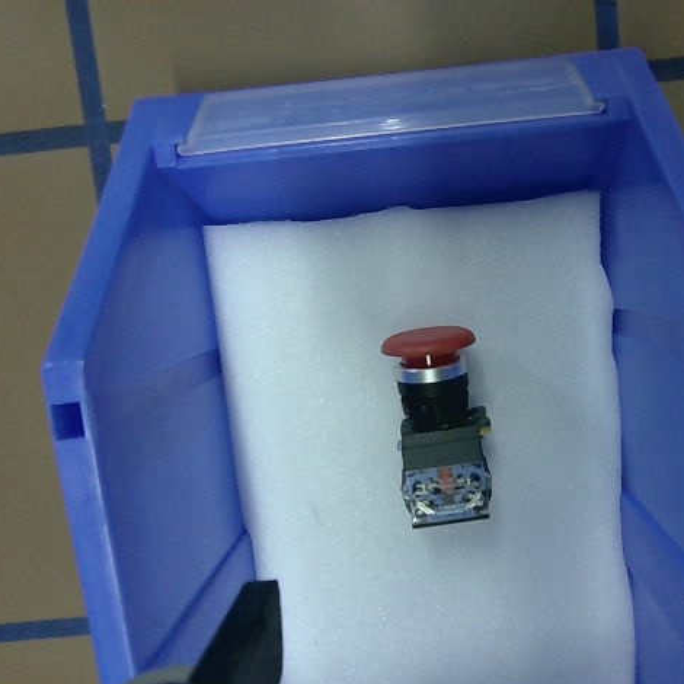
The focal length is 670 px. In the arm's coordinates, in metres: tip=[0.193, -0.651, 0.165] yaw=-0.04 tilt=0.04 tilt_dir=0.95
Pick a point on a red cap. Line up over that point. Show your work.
Red cap: pixel (425, 348)
Spot straight below the gripper: (468, 471)
Offset right in the picture ≈ -0.016 m
Offset up in the picture ≈ 0.051 m
Picture right, in the arm's axes = (cos(yaw), sin(yaw)) = (cos(-0.04), sin(-0.04)) = (0.999, -0.040)
Picture up, in the arm's axes = (-sin(yaw), cos(yaw)) = (0.040, 0.999)
Move = offset right · picture right + offset up · picture up = -0.016 · (0.999, -0.040) + 0.051 · (0.040, 0.999) = (-0.014, 0.052) m
Goal = tip + move = (0.193, -0.651) + (-0.014, 0.052) = (0.179, -0.599) m
Distance to move = √((-0.014)² + 0.052²) = 0.054 m
Lined up already (within 0.02 m)? 0.054 ≥ 0.02, so no
